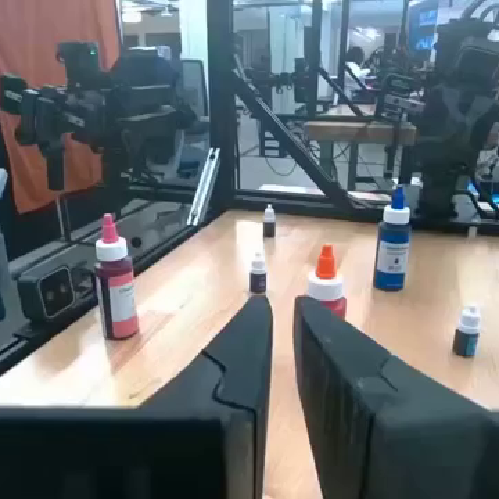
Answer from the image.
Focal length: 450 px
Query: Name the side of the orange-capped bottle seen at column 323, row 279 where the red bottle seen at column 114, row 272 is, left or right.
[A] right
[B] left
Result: [B] left
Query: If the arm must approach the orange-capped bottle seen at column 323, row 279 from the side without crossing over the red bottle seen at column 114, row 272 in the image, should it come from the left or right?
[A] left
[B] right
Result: [B] right
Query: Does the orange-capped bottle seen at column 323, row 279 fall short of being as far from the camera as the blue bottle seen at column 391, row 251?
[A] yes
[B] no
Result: [A] yes
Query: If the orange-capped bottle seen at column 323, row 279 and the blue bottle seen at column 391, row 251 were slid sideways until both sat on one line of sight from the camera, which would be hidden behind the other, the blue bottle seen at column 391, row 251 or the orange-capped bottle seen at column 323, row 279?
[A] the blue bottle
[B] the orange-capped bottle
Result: [A] the blue bottle
